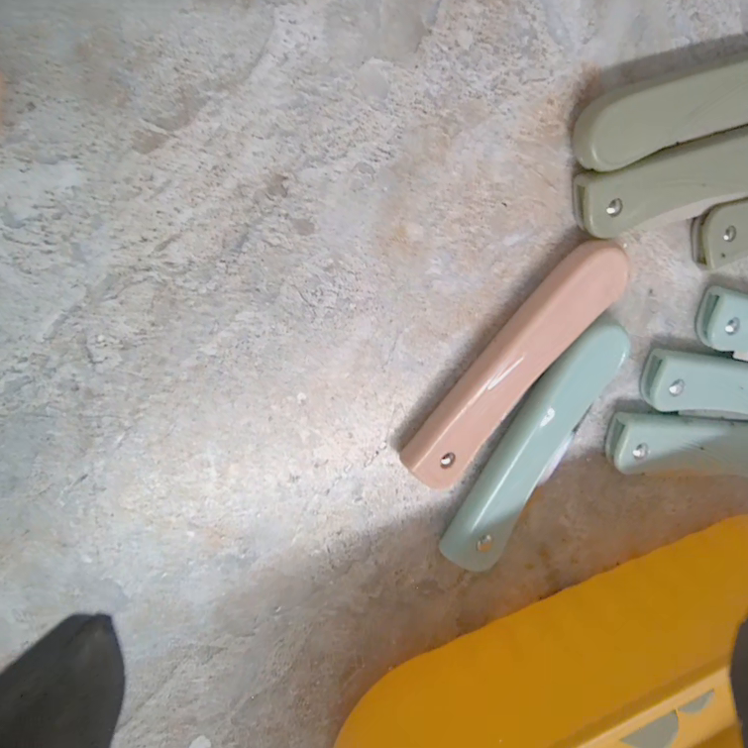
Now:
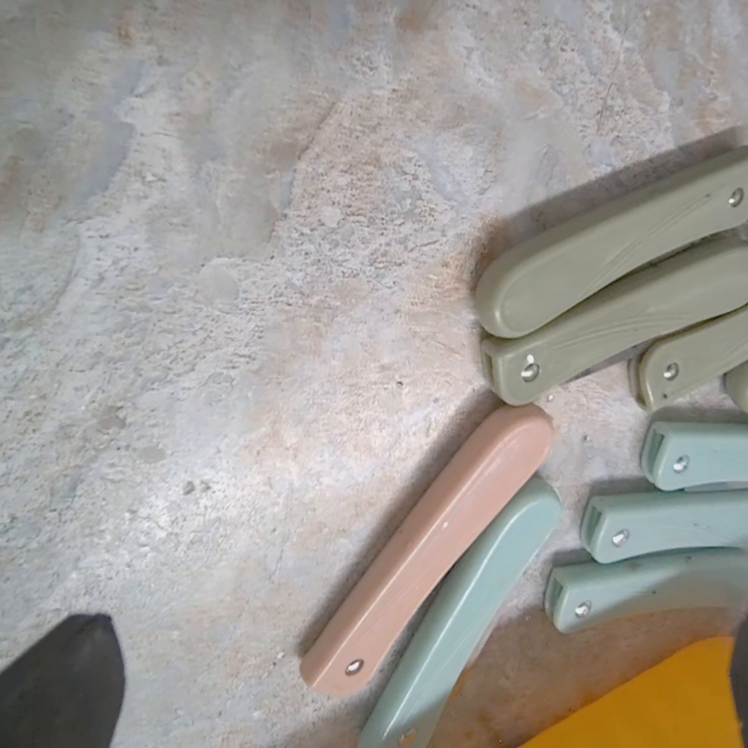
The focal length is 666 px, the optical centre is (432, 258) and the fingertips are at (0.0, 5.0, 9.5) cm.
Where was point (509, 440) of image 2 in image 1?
[592, 266]
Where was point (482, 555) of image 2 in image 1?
[558, 379]
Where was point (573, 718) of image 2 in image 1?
[616, 572]
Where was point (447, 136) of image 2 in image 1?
out of view
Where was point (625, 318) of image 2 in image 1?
[694, 173]
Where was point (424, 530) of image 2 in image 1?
[515, 340]
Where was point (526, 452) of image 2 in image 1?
[605, 280]
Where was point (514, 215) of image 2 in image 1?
[608, 68]
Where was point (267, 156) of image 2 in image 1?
out of view
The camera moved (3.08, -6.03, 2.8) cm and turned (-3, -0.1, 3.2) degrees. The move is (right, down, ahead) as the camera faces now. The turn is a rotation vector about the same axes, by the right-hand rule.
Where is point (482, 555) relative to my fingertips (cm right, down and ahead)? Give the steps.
In image 1: (558, 379)
Lens distortion: small
With the camera's turn undone = (558, 379) rotated by (3, 0.1, -3.2) degrees = (564, 336)
Disparity in y = 336 − 555 = -219 px
Pixels from centre = 336 − 258 = 78 px
Depth = (focal length × move down − pixels from centre × move ahead) / disparity = (666 × (-6.03) − 78 × 2.8) / (-219) = (-4015.98 − 218.4) / (-219) = -4234.38 / (-219) = 19.3 cm
Right of the camera ≈ 1.5 cm
Down from the camera ≈ 8.1 cm
Offset = (right, down, depth) − fingertips = (1.5, 8.1, 19.3) − (0.0, 5.0, 9.5) = (1.5, 3.1, 9.8) cm
Would closing now pinch that exact spot? no
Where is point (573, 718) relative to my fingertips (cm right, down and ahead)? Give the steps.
In image 1: (616, 572)
Lens distortion: small
With the camera's turn undone = (616, 572) rotated by (3, 0.1, -3.2) degrees = (629, 520)
Disparity in y = 520 − 718 = -198 px
Pixels from centre = 520 − 258 = 262 px
Depth = (focal length × move down − pixels from centre × move ahead) / disparity = (666 × (-6.03) − 262 × 2.8) / (-198) = (-4015.98 − 733.6) / (-198) = -4749.58 / (-198) = 24.0 cm
Right of the camera ≈ 5.1 cm
Down from the camera ≈ 15.5 cm
Offset = (right, down, depth) − fingertips = (5.1, 15.5, 24.0) − (0.0, 5.0, 9.5) = (5.1, 10.5, 14.5) cm
Would closing now pinch that exact spot? no
